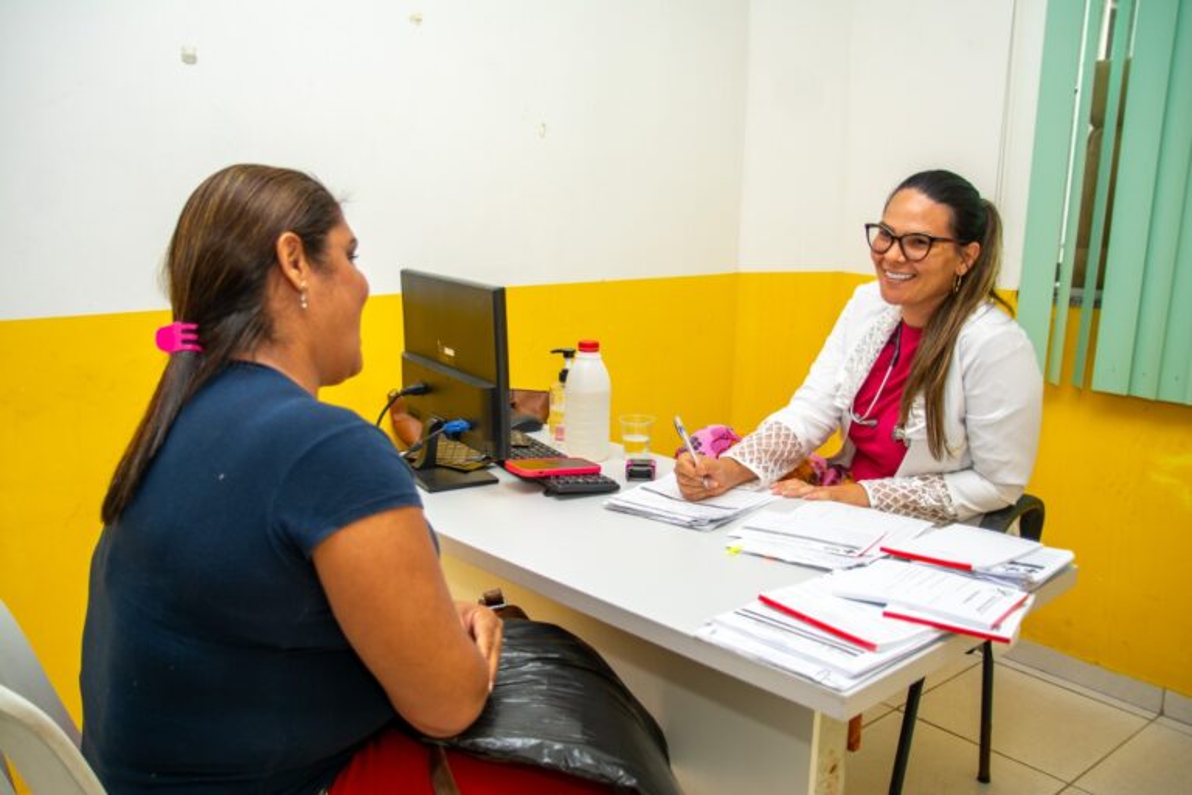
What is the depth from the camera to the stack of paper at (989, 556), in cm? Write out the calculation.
Edge pixels: (891, 542), (1048, 581)
Actual size parallel to the image plane ≈ 25.8 cm
Size in the image = √((1048 − 891)² + (581 − 542)²) = 162 px
Focal length ≈ 900 px
Distance from the camera = focal length × actual size ÷ size in the image = 900 × 25.8 ÷ 162 = 143.3 cm
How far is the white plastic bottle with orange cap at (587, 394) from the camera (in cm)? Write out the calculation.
Edge pixels: (588, 339), (585, 459)
Actual size parallel to the image plane ≈ 27.7 cm
Size in the image = √((588 − 585)² + (459 − 339)²) = 120 px
Distance from the camera = focal length × actual size ÷ size in the image = 900 × 27.7 ÷ 120 = 207.8 cm
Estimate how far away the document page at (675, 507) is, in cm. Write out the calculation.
Edge pixels: (606, 507), (774, 498)
Actual size parallel to the image plane ≈ 32.6 cm
Size in the image = √((774 − 606)² + (507 − 498)²) = 168 px
Distance from the camera = focal length × actual size ÷ size in the image = 900 × 32.6 ÷ 168 = 174.6 cm
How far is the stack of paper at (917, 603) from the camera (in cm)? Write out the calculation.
Edge pixels: (833, 573), (1012, 616)
Actual size parallel to the image plane ≈ 25.9 cm
Size in the image = √((1012 − 833)² + (616 − 573)²) = 184 px
Distance from the camera = focal length × actual size ÷ size in the image = 900 × 25.9 ÷ 184 = 126.7 cm
